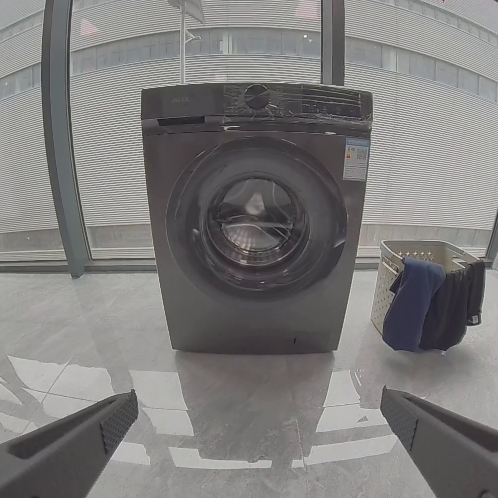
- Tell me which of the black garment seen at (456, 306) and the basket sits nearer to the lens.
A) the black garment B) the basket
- A) the black garment
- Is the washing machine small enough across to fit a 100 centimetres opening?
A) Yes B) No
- A) Yes
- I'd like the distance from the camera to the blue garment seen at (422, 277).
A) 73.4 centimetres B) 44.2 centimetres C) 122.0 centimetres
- A) 73.4 centimetres
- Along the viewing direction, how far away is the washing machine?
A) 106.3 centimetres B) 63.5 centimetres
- B) 63.5 centimetres
